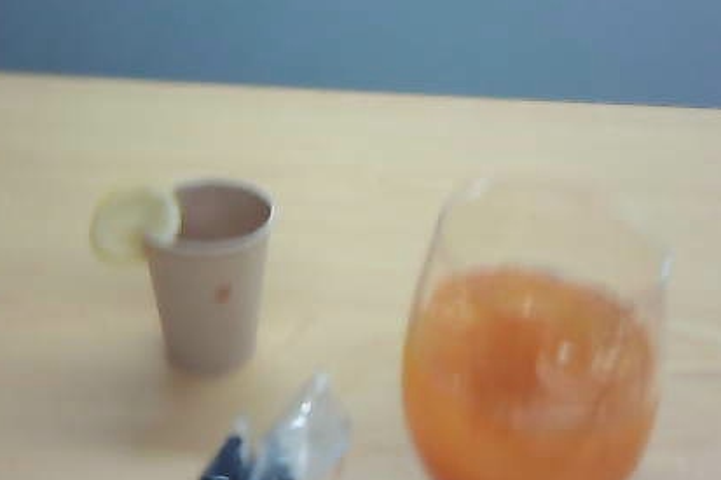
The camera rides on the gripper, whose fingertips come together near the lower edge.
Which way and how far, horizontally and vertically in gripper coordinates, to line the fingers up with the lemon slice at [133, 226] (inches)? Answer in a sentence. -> To center the lemon slice at [133, 226] on the tool axis, the gripper moves 3.7 in to the left and 6.1 in down.
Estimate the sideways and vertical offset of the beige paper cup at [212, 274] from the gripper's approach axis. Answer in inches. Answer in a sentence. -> Aligning the claw with the beige paper cup at [212, 274] in the gripper frame takes 2.1 in to the left and 7.0 in down.
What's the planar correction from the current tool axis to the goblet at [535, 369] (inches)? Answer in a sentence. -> The sideways and vertical offset from the gripper's axis to the goblet at [535, 369] is 2.7 in to the right and 3.4 in down.
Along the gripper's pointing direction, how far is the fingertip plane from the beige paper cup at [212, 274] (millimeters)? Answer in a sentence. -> The forward distance from the fingertips along the approach axis to the beige paper cup at [212, 274] is 267 mm.
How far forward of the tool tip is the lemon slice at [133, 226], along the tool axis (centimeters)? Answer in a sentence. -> In the gripper's forward direction, the gap from the tips to the lemon slice at [133, 226] measures 27.9 cm.
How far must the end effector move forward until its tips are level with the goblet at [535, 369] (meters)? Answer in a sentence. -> For the fingertips to be even with the goblet at [535, 369], the arm must advance 0.105 m.
